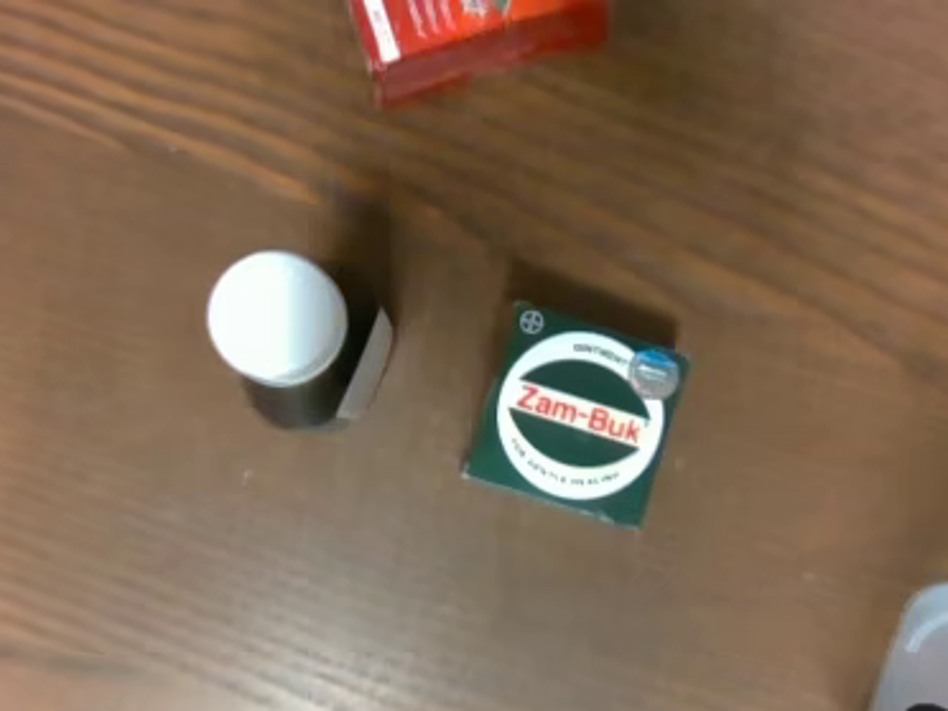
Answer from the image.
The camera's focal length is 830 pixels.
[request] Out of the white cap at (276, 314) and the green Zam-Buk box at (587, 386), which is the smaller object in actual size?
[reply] the white cap
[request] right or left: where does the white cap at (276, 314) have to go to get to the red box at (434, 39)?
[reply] right
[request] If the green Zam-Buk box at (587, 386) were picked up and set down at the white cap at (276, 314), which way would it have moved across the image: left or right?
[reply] left
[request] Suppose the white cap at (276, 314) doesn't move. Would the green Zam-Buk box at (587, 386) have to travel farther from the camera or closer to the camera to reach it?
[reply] closer
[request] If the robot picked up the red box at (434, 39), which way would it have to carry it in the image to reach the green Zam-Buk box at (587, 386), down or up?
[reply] down
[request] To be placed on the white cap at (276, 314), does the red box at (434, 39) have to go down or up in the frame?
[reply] down
